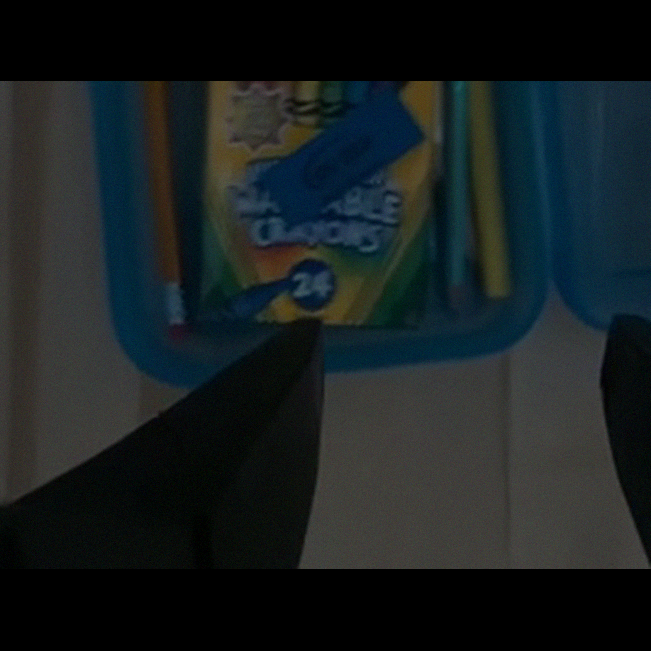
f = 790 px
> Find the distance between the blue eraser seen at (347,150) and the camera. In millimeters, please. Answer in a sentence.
The camera is separated from the blue eraser seen at (347,150) by 246 millimetres.
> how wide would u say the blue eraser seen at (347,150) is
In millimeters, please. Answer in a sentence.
The true width of the blue eraser seen at (347,150) is 19 millimetres.
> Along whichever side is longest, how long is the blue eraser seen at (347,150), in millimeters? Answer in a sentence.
A ruler laid along the blue eraser seen at (347,150) would read about 50 millimetres.
